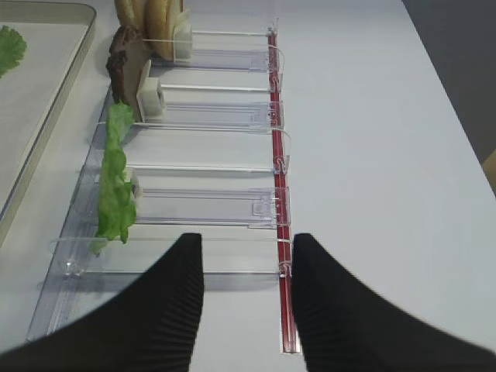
Operator: I need to know whether the red strip is less than 0.4 m from the hand's fingertips. True or false?
Robot: True.
